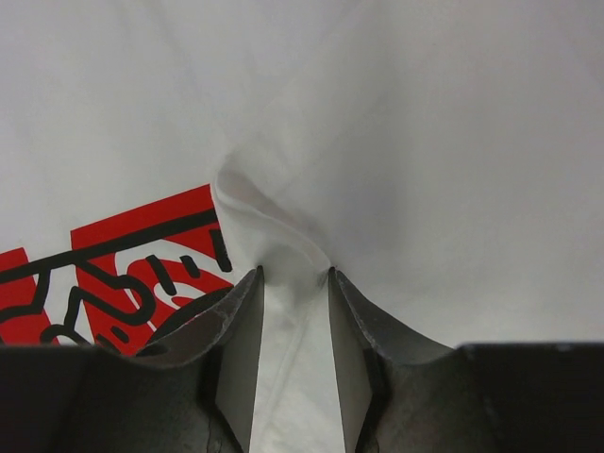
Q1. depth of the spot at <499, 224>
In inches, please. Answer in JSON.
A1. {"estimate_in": 5.4}

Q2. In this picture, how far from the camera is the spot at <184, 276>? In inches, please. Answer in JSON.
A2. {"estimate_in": 7.0}

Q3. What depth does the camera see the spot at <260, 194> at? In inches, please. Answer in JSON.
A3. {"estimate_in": 6.2}

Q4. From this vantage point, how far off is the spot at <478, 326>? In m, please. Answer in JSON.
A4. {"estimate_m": 0.151}

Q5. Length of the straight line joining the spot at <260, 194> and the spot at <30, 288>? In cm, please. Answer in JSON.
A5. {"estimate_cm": 15.1}

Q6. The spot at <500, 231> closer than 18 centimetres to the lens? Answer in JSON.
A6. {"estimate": true}

